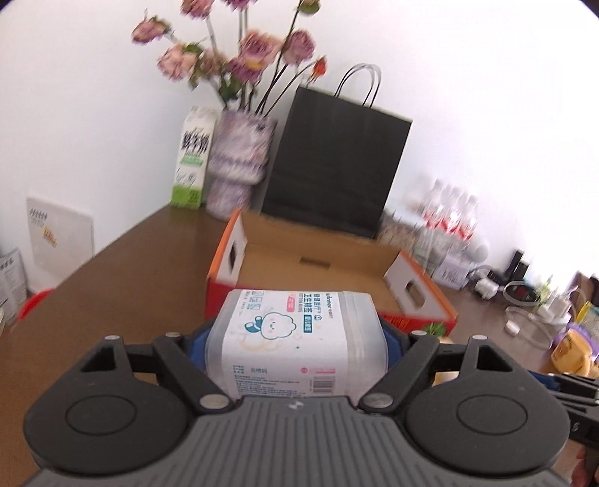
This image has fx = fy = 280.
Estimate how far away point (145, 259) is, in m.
0.392
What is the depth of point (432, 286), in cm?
41.0
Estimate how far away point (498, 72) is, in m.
0.517
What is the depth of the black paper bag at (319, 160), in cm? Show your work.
Real size ≈ 24.9 cm
Edge pixels: (278, 147), (391, 183)
Size in the image = sqrt((391 - 278)^2 + (183 - 147)^2) = 119 px
Depth = focal length * real size / size in the image = 280 * 24.9 / 119 = 58.6 cm
